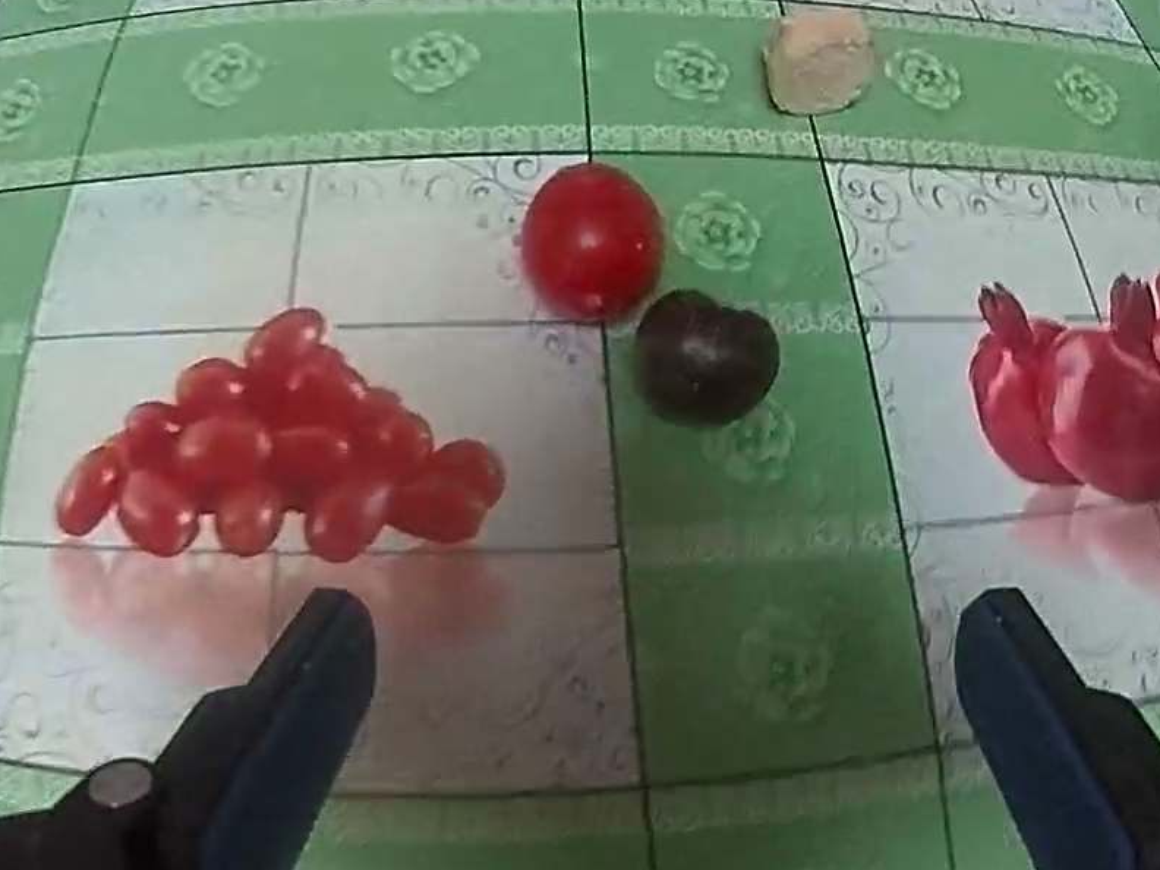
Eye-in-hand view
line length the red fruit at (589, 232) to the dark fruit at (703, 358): 3.3 centimeters
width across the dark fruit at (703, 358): 2.8 centimeters
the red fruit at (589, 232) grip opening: 2.8 centimeters
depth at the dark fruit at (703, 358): 17.0 centimeters
